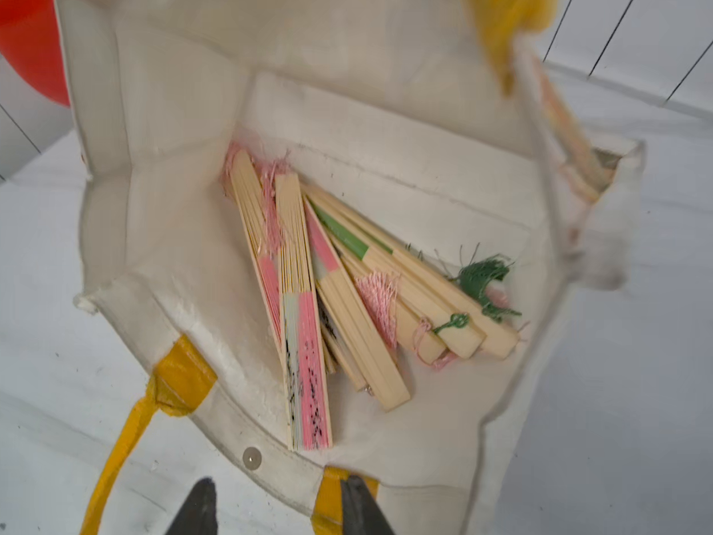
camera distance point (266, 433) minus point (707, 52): -18.0 cm
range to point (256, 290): 31.1 cm
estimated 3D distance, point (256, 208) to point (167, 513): 24.1 cm
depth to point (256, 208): 33.9 cm
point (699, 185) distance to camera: 43.3 cm
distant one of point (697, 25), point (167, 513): point (697, 25)
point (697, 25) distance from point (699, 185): 13.8 cm
